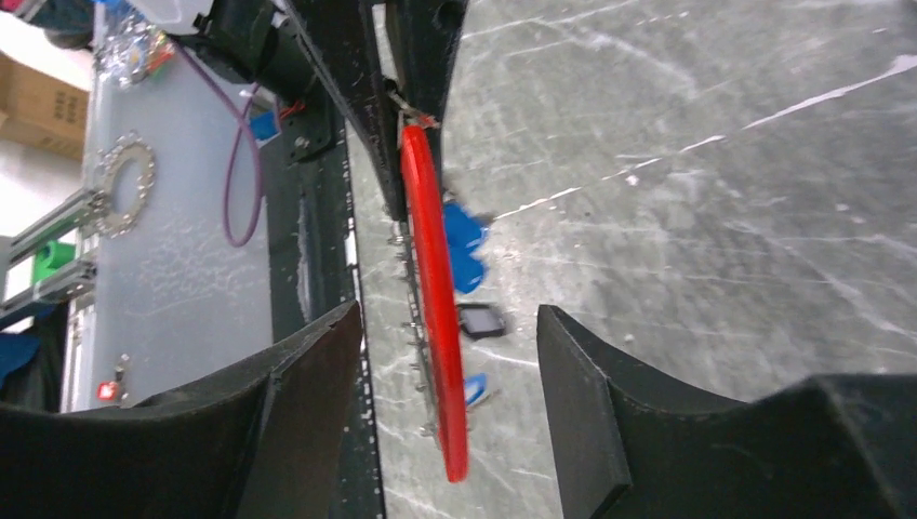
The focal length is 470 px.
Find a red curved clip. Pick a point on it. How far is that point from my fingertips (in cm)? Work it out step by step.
Where the fingertips would meet: pixel (448, 316), depth ≈ 14.9 cm
Red curved clip: pixel (425, 200), depth ≈ 12.9 cm
Ahead = object depth - fingertip depth = 12.9 - 14.9 = -2.0 cm
Right of the fingertips ≈ -0.6 cm
Down from the fingertips ≈ -3.4 cm
Distance = √(ahead² + right² + down²) = √((-2.0)² + (-0.6)² + (-3.4)²) = 4.0 cm
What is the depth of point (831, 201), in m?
0.276
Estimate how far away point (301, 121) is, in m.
0.518
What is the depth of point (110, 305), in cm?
66.6
